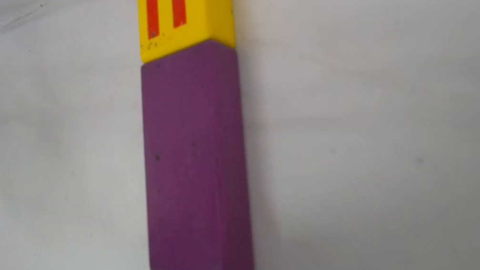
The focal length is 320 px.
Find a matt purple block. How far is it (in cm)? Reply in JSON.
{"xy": [201, 247], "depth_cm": 8.0}
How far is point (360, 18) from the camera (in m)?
0.072
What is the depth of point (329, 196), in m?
0.075
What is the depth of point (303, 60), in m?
0.080
